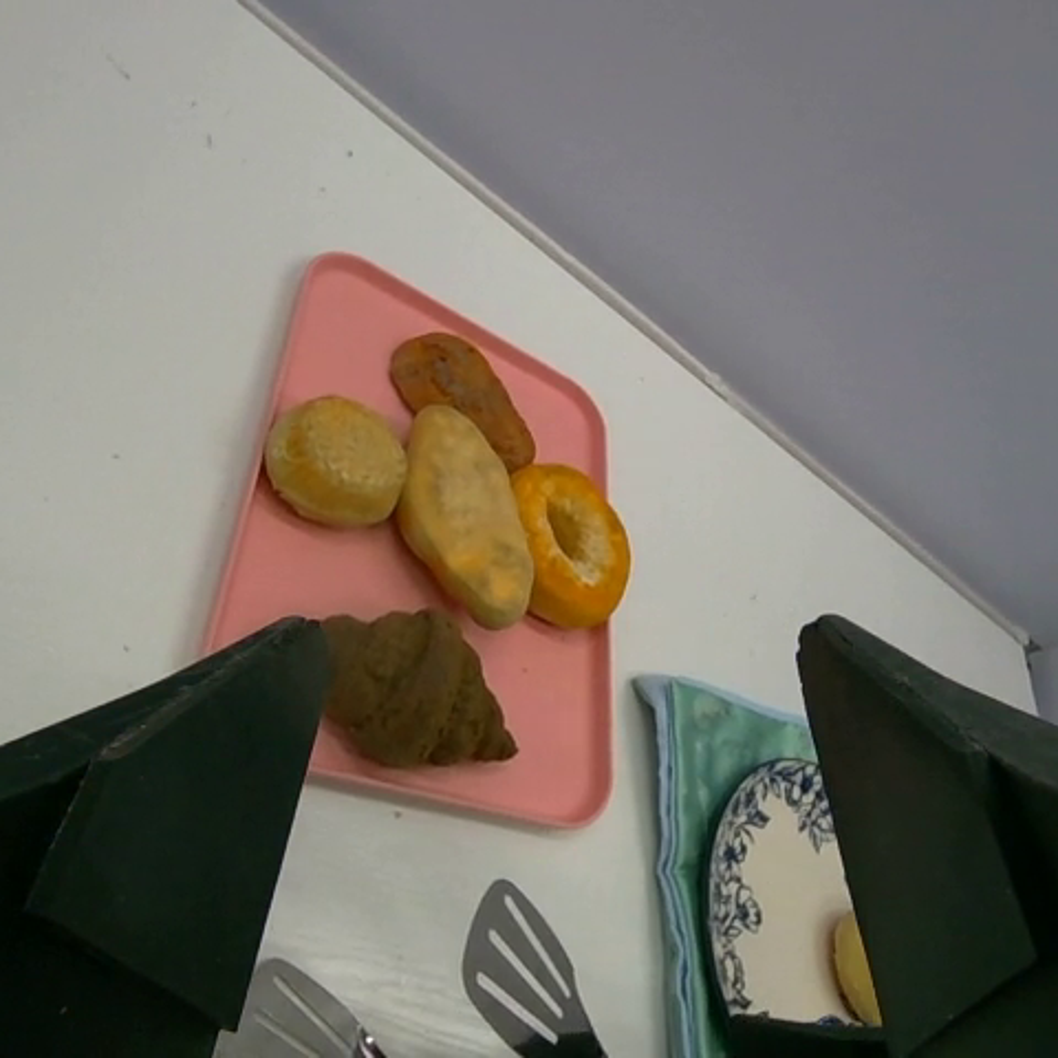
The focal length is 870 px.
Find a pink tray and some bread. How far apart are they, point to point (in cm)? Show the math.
Pink tray: pixel (289, 563), depth ≈ 39.5 cm
Bread: pixel (333, 457), depth ≈ 39.2 cm
Gap across the image ≈ 5.3 cm
Depth gap = 39.5 - 39.2 = 0.3 cm
Distance = √(gap across the image² + depth gap²) = √(5.3² + 0.3²) = 5.3 cm
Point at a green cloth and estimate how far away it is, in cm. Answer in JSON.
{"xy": [715, 737], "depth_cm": 52.0}
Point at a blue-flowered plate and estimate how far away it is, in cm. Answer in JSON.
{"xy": [779, 898], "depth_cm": 50.7}
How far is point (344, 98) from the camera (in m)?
0.583
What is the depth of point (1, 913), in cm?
6.9
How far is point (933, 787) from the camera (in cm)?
9.5
